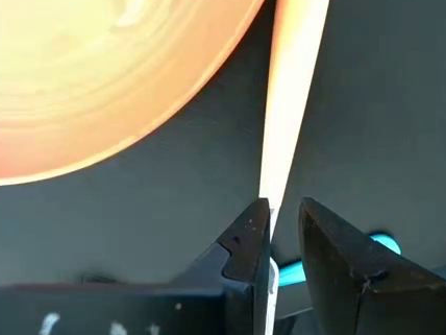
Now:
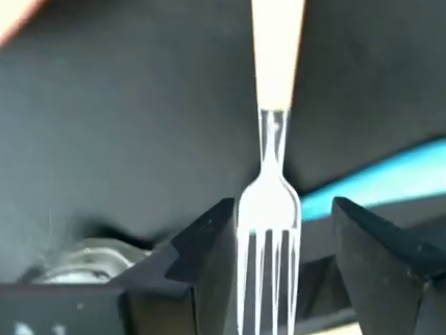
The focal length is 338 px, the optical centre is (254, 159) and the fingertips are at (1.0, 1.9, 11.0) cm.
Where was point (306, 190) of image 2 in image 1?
[284, 263]
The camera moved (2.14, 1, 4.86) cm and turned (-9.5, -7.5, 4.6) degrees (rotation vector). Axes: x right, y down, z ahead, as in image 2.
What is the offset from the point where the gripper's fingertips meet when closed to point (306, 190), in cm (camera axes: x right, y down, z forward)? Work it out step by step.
Match in image 1: (284, 263)
Lens distortion: small
Corrected for the turn = (284, 263) rotated by (9.5, 7.5, -4.6) degrees = (334, 201)
Parallax in x = 334 - 306 = 28 px
Pixels from centre = 334 - 254 = 80 px
Depth = (focal length * move right - pixels from centre * move ahead) / parallax = (338 * 2.14 - 80 * 4.86) / 28 = (723.32 - 388.8) / 28 = 334.52 / 28 = 11.9 cm
Right of the camera = (x - centre x) * depth / focal length = (306 - 254) * 11.9 / 338 = 1.8 cm
Down from the camera = (y - centre y) * depth / focal length = (190 - 159) * 11.9 / 338 = 1.1 cm
Offset = (right, down, depth) - fingertips = (1.8, 1.1, 11.9) - (1.0, 1.9, 11.0) = (0.8, -0.8, 0.9) cm
Between the fingers? maybe
